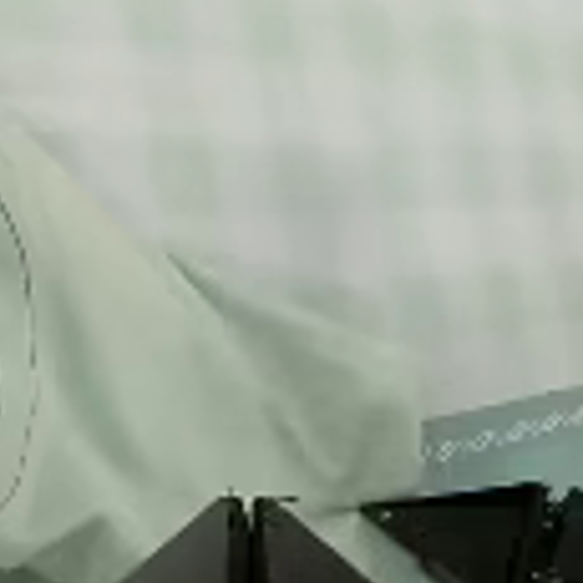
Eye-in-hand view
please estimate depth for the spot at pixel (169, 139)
56.2 centimeters
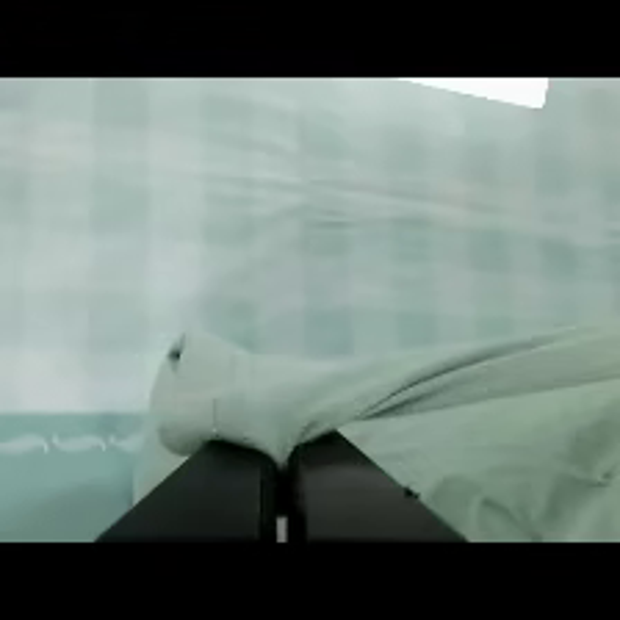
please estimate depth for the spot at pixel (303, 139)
52.1 centimeters
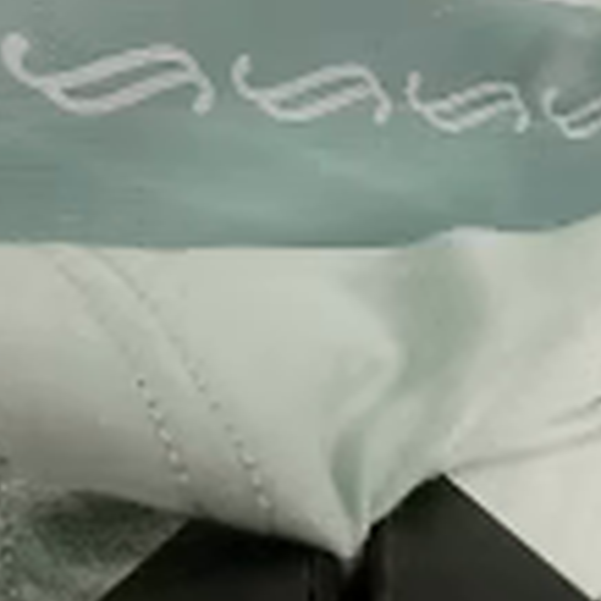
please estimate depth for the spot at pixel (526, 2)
21.3 centimeters
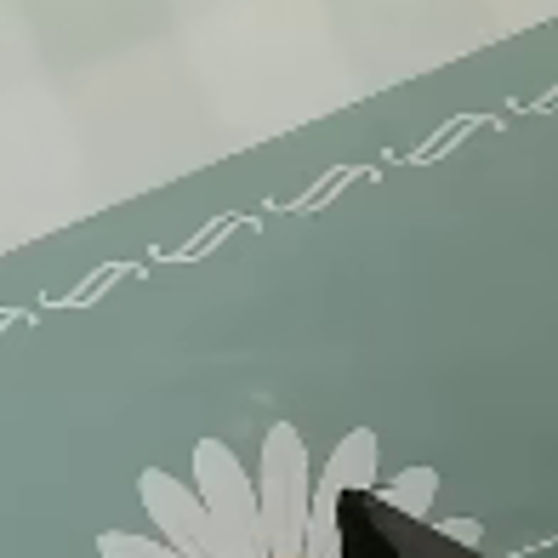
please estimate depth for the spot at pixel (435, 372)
38.3 centimeters
